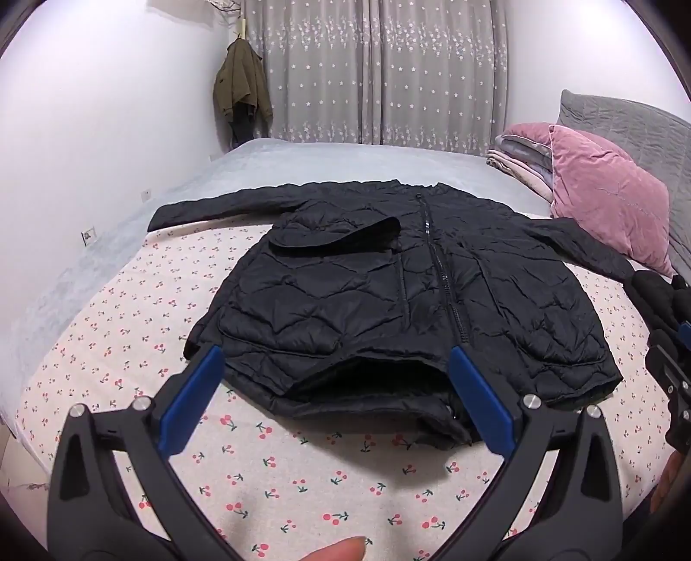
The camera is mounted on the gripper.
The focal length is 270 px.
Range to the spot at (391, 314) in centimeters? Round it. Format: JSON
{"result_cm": 26}

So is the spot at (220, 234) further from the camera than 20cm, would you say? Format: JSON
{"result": true}

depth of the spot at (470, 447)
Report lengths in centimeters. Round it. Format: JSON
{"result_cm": 16}

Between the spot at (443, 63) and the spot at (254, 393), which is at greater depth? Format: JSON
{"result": "spot at (443, 63)"}

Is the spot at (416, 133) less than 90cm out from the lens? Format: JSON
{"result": false}

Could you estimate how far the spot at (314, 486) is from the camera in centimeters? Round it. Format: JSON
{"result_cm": 15}

